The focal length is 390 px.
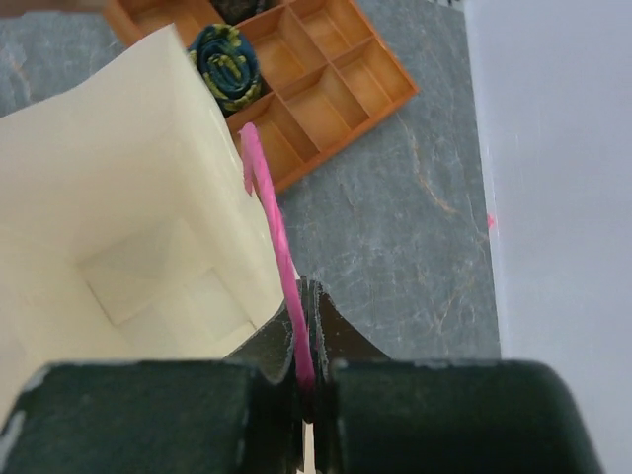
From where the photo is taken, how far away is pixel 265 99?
41.9cm

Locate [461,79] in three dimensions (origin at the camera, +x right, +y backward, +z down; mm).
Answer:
(228, -592, -245)

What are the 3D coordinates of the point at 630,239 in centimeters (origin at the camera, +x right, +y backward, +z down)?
(32.9, -39.8, 0.2)

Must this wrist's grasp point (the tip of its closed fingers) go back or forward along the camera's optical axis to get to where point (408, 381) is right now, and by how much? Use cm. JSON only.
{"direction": "back", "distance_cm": 11.6}

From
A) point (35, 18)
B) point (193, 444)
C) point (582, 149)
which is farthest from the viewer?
point (582, 149)

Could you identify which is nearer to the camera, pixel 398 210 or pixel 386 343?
pixel 386 343

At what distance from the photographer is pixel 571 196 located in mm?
458

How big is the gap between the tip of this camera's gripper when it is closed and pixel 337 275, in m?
0.312

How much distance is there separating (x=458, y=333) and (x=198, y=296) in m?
0.368

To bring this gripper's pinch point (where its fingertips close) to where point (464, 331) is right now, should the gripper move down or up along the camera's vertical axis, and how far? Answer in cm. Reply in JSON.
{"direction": "down", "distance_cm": 10.2}

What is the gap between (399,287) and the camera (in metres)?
0.484

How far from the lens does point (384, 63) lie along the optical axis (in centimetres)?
50.2

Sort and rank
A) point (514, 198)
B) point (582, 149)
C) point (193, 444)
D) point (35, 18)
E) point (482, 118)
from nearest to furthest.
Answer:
point (193, 444) < point (35, 18) < point (582, 149) < point (514, 198) < point (482, 118)

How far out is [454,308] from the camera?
0.507m

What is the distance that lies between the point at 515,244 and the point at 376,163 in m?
0.223

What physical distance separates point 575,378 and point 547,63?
394mm

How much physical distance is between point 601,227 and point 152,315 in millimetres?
463

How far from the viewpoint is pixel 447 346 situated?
493mm

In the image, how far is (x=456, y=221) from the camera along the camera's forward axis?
53.6 cm

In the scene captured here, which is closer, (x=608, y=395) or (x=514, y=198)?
(x=608, y=395)

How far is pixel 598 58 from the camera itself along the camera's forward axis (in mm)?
438

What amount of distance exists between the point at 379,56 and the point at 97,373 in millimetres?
538

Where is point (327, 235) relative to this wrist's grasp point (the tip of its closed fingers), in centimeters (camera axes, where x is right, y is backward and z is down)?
(1.8, -31.5, -2.4)

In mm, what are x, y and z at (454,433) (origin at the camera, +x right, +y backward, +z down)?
(11, -31, 16)

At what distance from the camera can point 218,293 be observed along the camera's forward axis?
266 mm

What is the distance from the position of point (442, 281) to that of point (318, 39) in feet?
1.183

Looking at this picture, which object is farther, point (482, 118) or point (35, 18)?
point (482, 118)
